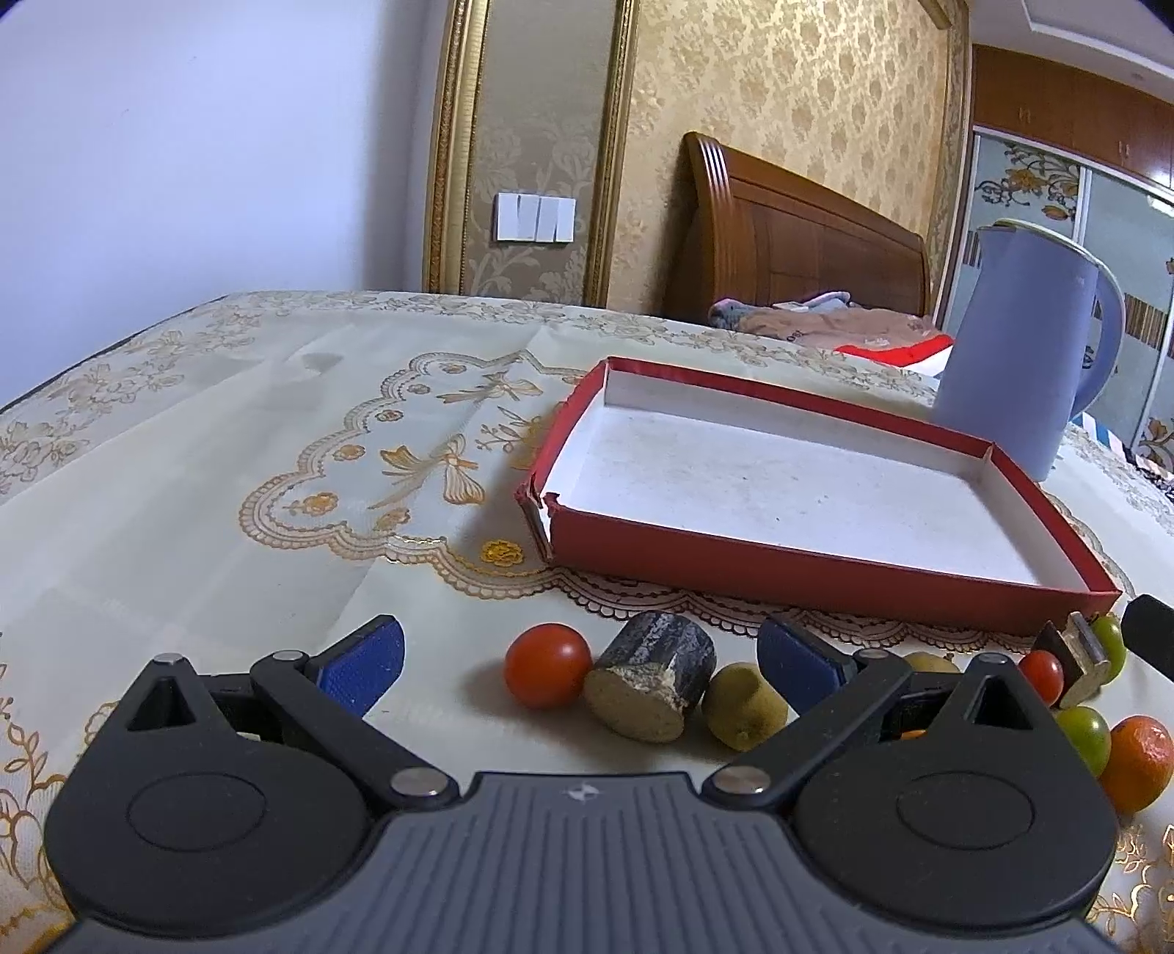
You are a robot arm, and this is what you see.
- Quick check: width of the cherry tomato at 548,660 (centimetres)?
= 2.5
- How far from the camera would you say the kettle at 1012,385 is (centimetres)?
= 37.7
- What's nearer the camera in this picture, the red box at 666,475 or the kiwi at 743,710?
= kiwi
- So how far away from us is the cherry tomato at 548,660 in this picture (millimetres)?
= 158
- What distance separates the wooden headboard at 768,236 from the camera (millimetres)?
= 1288
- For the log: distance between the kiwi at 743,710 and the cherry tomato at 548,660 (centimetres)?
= 6.1
